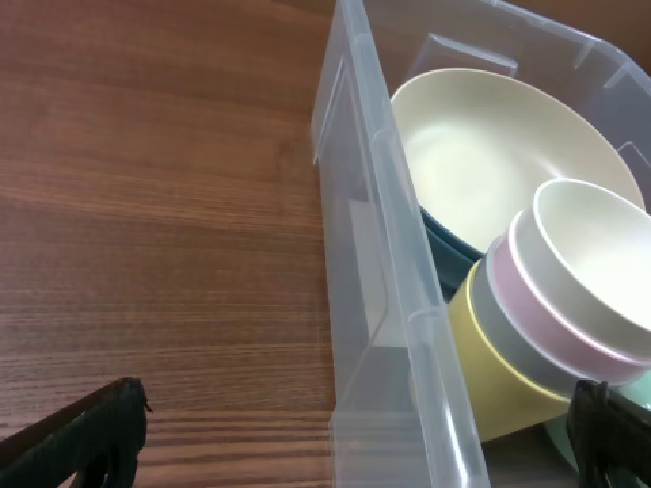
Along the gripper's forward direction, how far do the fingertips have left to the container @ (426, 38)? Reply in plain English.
The forward offset of the container @ (426, 38) from the gripper's fingertips along the gripper's axis is 13.0 in.

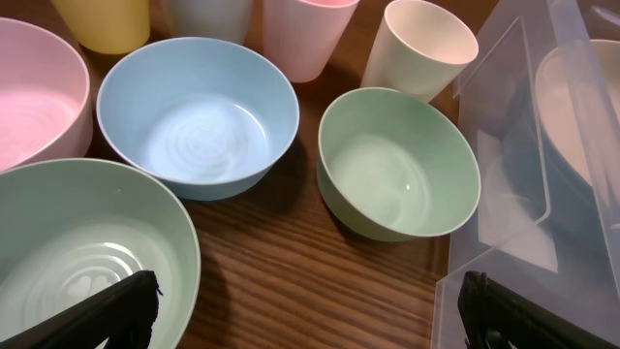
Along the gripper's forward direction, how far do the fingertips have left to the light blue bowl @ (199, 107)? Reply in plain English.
The forward offset of the light blue bowl @ (199, 107) from the gripper's fingertips along the gripper's axis is 6.9 in.

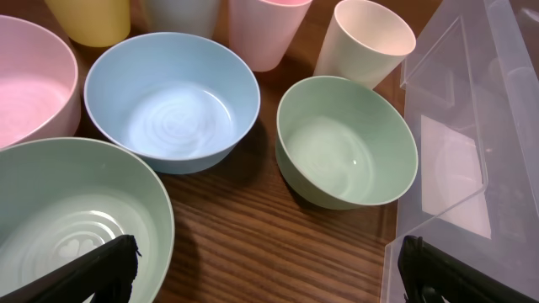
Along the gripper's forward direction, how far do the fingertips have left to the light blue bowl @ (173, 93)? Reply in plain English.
The forward offset of the light blue bowl @ (173, 93) from the gripper's fingertips along the gripper's axis is 6.9 in.

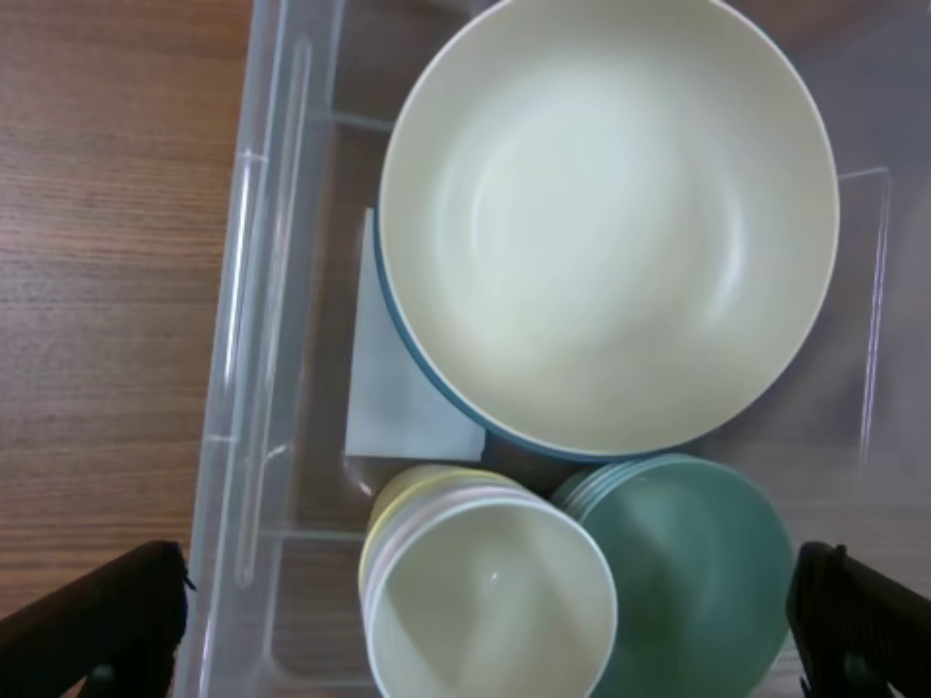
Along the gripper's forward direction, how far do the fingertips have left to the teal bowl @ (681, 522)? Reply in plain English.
The forward offset of the teal bowl @ (681, 522) from the gripper's fingertips along the gripper's axis is 6.9 in.

